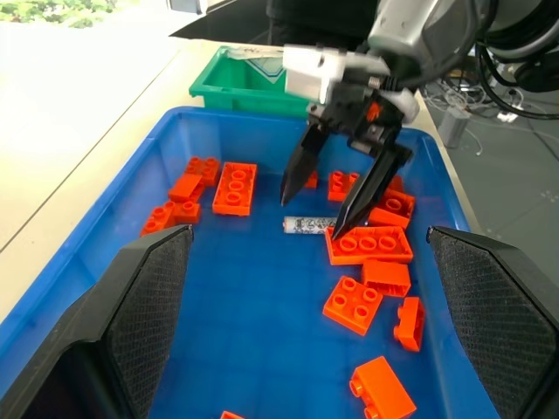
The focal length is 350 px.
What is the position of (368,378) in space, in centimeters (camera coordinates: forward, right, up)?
(18.5, 4.9, -9.0)

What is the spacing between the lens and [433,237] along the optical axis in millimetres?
102

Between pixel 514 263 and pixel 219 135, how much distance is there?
278 mm

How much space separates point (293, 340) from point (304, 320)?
0.048 ft

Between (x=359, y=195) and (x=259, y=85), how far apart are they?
0.241m

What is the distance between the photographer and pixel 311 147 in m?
0.273

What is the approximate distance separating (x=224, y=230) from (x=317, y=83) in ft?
0.444

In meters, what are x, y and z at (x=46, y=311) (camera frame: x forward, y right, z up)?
(0.169, -0.115, -0.049)

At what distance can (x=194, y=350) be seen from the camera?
206 millimetres

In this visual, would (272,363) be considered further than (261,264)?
No

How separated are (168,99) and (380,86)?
342 mm

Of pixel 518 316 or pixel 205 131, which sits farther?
pixel 205 131

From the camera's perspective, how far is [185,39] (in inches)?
25.31

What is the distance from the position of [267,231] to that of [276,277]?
4.4 centimetres

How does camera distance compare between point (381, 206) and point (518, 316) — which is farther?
point (381, 206)

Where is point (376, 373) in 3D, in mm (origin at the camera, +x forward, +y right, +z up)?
(187, 53, -88)

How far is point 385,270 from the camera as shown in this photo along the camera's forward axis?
0.236m

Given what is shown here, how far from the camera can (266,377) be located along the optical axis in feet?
0.646

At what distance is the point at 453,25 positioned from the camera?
8.17 inches

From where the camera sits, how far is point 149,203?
266 mm

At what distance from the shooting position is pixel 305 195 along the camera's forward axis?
1.020ft

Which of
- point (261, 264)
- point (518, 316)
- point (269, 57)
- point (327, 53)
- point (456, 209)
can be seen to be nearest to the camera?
point (518, 316)

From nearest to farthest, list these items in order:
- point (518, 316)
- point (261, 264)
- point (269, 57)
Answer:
point (518, 316) < point (261, 264) < point (269, 57)
